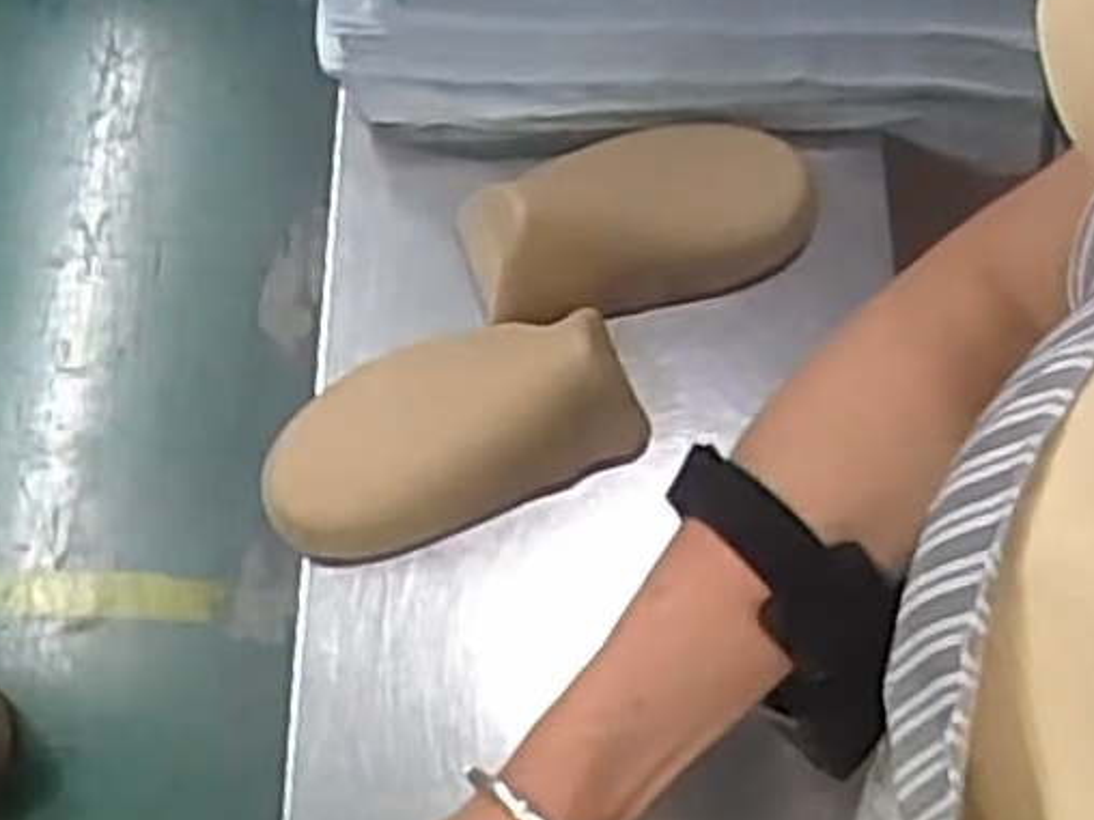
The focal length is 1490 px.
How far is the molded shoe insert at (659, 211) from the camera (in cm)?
65.2
